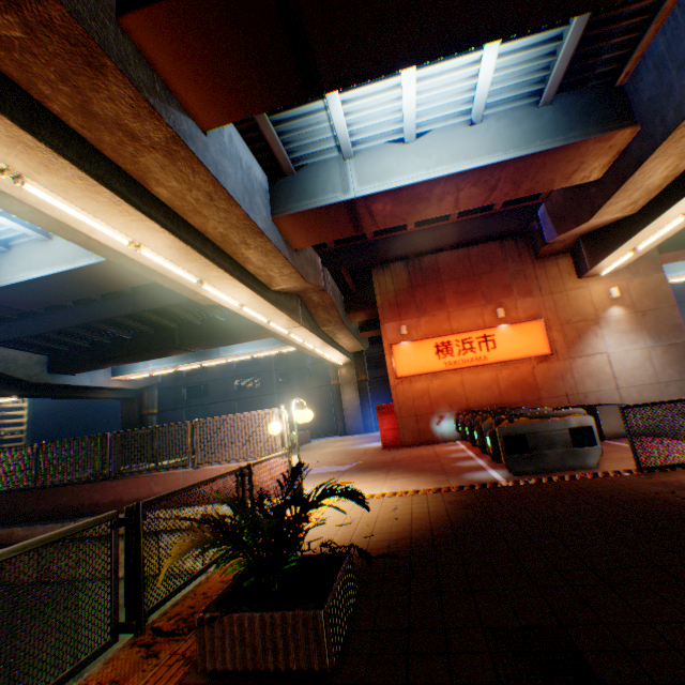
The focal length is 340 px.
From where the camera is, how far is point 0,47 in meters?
4.29

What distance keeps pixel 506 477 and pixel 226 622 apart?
21.4ft

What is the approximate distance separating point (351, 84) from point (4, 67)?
5077mm

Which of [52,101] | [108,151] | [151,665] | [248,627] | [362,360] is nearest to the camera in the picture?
[248,627]

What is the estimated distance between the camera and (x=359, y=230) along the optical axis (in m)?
11.4

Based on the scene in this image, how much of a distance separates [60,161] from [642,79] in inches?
480

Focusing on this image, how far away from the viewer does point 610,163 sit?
9.69 metres

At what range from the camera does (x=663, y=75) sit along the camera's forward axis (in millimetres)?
7469

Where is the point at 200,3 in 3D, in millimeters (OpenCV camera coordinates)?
(-1994, -4764, 4816)

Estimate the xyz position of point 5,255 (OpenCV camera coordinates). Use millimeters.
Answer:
(-11809, -3060, 12016)

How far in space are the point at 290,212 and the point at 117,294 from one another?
12444mm

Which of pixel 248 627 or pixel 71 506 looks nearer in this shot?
pixel 248 627

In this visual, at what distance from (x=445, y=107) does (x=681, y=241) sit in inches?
682

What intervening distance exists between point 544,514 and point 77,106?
30.0 feet

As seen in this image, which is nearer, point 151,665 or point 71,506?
point 151,665

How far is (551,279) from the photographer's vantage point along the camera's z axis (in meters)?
15.4

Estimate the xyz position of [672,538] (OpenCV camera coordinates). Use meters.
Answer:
(3.57, 2.12, 3.70)

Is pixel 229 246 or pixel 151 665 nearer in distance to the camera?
pixel 151 665

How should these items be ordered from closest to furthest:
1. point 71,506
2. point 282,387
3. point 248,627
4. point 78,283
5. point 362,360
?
point 248,627 < point 71,506 < point 78,283 < point 362,360 < point 282,387

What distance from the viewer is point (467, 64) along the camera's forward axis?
7934mm

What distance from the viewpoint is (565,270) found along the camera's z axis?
15398 mm

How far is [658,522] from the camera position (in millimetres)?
4141

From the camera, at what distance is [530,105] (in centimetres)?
906
